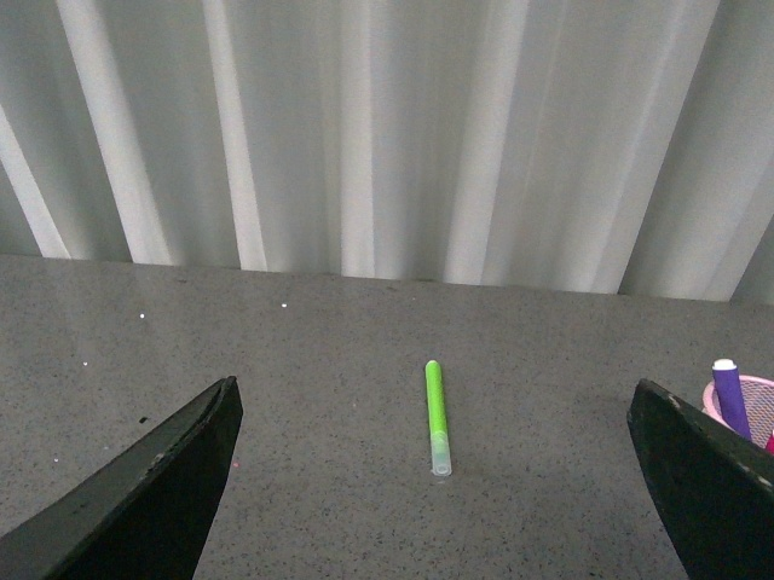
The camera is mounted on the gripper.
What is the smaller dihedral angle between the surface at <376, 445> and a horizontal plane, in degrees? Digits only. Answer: 0
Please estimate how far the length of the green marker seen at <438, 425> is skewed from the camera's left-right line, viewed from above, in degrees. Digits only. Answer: 89
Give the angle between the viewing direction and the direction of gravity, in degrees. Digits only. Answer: 59
